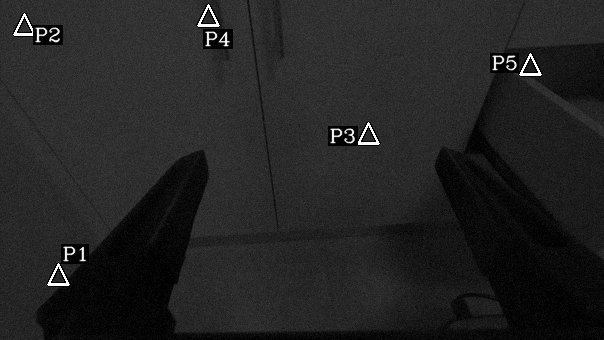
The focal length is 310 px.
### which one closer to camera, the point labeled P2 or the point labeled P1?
The point labeled P2

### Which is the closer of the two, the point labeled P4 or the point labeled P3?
The point labeled P4

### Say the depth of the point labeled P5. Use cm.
About 59.9 centimeters

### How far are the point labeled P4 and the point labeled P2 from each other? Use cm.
About 24.4 centimeters

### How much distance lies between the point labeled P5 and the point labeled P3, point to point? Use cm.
About 35.6 centimeters

